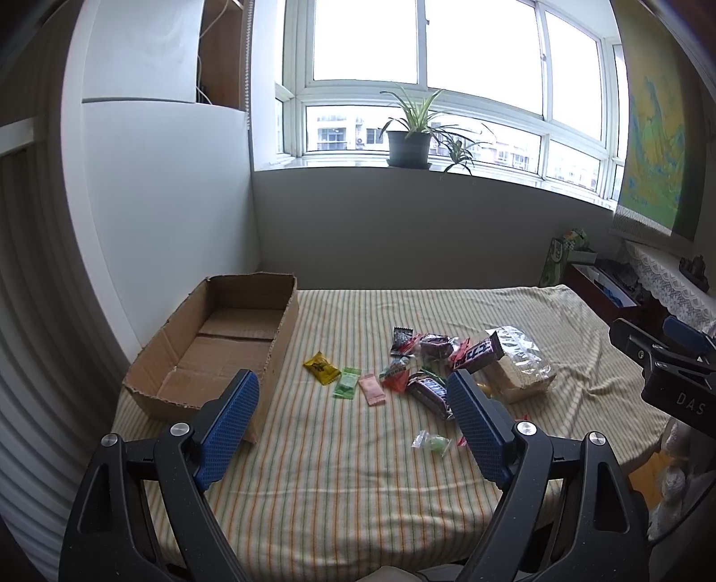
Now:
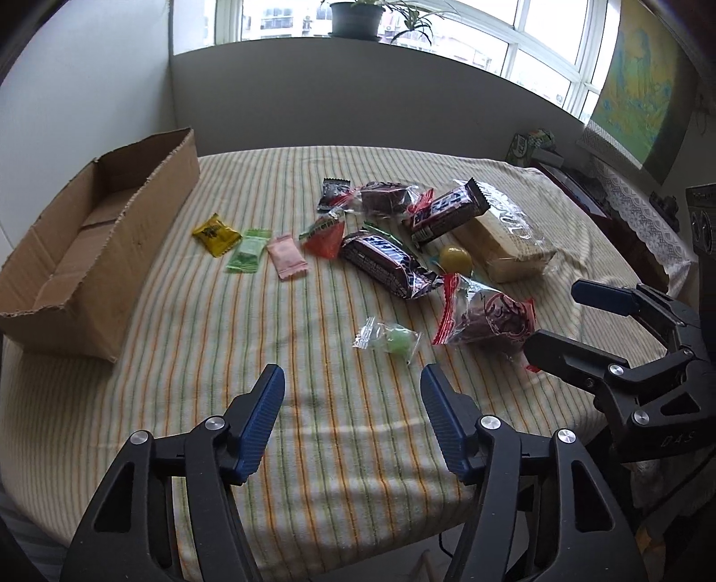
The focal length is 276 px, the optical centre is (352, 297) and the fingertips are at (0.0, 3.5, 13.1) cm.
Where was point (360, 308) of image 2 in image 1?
[417, 425]
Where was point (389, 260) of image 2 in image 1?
[435, 395]
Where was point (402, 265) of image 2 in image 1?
[443, 399]
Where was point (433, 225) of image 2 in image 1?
[468, 367]
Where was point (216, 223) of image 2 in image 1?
[322, 360]
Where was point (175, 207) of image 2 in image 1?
[287, 339]
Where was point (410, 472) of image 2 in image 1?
[437, 513]
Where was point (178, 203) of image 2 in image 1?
[289, 336]
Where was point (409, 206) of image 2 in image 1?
[451, 355]
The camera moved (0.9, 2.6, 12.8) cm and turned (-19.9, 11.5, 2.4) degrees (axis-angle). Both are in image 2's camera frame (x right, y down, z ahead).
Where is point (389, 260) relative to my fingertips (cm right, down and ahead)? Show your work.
In image 1: (435, 395)
Lens distortion: too large to triangulate
Depth by eye ~ 18.2 cm
Right of the camera = (x - centre x) * depth / focal length = (389 - 352) * 18.2 / 276 = 2.4 cm
Down from the camera = (y - centre y) * depth / focal length = (260 - 297) * 18.2 / 276 = -2.4 cm
From the fingertips = (right, down, depth) - fingertips = (2.4, -2.4, 18.2) - (0.0, 3.5, 13.1) = (2.4, -5.9, 5.1) cm
Would closing now pinch that exact spot? no
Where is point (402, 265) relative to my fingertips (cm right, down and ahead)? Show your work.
In image 1: (443, 399)
Lens distortion: too large to triangulate
Depth by eye ~ 18.0 cm
Right of the camera = (x - centre x) * depth / focal length = (402 - 352) * 18.0 / 276 = 3.3 cm
Down from the camera = (y - centre y) * depth / focal length = (265 - 297) * 18.0 / 276 = -2.1 cm
From the fingertips = (right, down, depth) - fingertips = (3.3, -2.1, 18.0) - (0.0, 3.5, 13.1) = (3.3, -5.6, 4.9) cm
Would closing now pinch that exact spot? no
